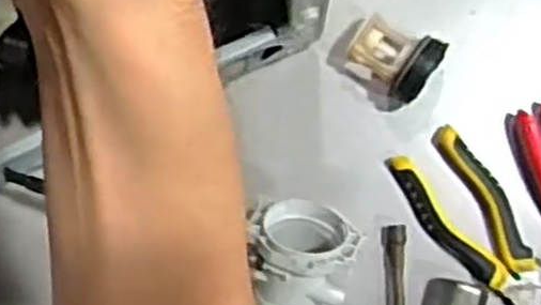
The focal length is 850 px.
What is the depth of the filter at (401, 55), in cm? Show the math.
Edge pixels: (349, 38), (431, 78)
Actual span ≈ 7.1 cm
Span in pixels = √((431 − 349)² + (78 − 38)²) = 91 px
Depth = focal length × actual span ÷ span in pixels = 850 × 7.1 ÷ 91 = 66.3 cm
